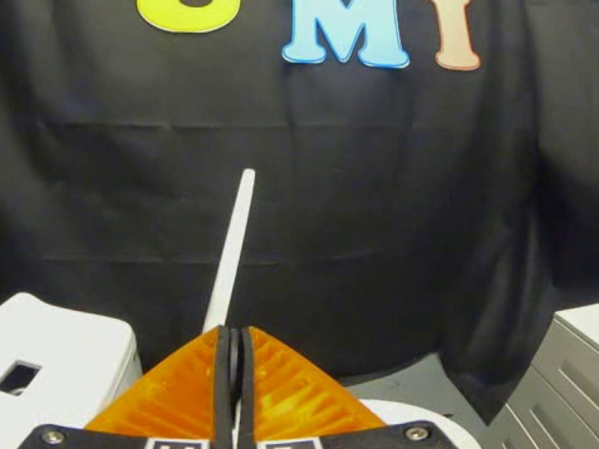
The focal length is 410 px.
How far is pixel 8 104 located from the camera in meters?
0.78

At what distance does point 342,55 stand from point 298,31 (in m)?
0.14

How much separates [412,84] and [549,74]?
473mm

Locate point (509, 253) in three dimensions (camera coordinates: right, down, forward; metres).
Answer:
(0.725, 0.144, 1.296)

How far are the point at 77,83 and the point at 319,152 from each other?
0.66 meters

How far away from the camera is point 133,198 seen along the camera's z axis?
3.196ft

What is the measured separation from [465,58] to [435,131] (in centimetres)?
29.4

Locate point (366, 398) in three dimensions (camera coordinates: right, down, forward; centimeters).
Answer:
(23.2, 66.2, 123.5)

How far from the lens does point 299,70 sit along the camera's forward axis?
1.01 m

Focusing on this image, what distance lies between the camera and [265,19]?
0.96 m

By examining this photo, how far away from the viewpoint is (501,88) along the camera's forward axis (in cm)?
116.2

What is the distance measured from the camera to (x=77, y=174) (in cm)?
91.5

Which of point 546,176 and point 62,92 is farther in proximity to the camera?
point 546,176

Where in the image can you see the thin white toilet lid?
(231, 255)

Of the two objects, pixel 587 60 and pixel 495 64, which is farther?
pixel 495 64

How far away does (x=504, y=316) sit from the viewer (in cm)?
129.8

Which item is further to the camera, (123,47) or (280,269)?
(280,269)

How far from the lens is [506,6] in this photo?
108.6 cm
